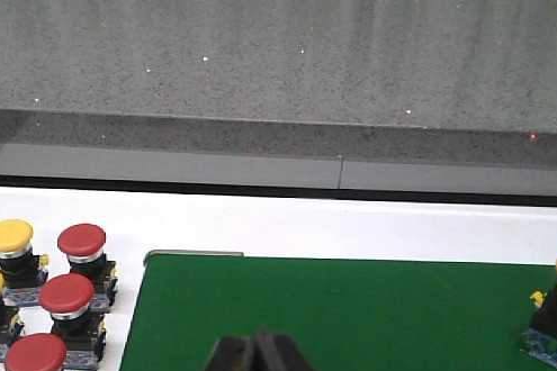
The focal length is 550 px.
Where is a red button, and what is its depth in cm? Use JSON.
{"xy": [36, 356], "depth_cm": 35.6}
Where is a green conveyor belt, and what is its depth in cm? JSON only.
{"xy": [413, 340], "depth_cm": 37.8}
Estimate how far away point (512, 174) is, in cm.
60.2
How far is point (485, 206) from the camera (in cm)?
61.8
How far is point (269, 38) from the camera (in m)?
0.737
